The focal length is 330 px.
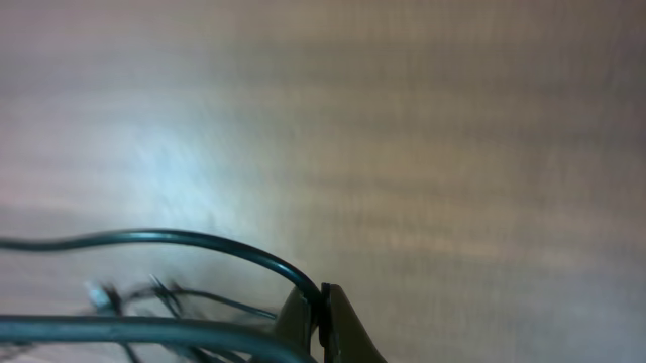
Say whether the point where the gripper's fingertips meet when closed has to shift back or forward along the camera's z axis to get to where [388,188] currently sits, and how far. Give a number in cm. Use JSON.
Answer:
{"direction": "forward", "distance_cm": 18.9}

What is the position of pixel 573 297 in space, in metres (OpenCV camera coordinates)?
(0.189, 0.087, 0.240)

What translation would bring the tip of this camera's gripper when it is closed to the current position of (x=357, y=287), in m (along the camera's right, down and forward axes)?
(0.031, 0.053, 0.172)

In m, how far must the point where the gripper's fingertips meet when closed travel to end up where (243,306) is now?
0.207

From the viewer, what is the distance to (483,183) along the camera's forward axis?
0.272 m

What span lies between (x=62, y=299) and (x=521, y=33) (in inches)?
19.57

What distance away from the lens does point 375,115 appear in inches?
11.92

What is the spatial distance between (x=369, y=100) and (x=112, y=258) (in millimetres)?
287

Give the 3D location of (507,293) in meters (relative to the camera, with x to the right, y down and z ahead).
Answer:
(0.143, 0.087, 0.248)

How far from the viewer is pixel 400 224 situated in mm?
274

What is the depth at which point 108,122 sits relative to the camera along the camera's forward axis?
0.351 metres

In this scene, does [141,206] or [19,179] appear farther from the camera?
[19,179]

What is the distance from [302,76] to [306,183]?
0.363 feet

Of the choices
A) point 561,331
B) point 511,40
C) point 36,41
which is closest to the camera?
point 561,331

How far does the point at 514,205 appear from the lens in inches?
10.37

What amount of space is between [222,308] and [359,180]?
0.162m

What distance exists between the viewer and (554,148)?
0.269 m

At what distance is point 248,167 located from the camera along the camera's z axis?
1.018 feet

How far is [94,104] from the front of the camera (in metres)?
0.360

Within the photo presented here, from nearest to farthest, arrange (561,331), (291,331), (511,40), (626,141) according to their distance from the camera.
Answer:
(291,331)
(561,331)
(626,141)
(511,40)

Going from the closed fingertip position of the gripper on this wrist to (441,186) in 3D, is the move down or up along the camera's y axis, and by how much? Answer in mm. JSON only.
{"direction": "up", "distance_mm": 30}

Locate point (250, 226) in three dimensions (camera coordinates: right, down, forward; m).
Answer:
(-0.062, 0.041, 0.295)

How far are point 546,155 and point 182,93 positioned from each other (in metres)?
0.350

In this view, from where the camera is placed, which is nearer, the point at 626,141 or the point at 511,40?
the point at 626,141

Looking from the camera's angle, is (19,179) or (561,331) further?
(19,179)

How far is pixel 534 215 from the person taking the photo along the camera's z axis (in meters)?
0.259

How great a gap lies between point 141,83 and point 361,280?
1.021ft
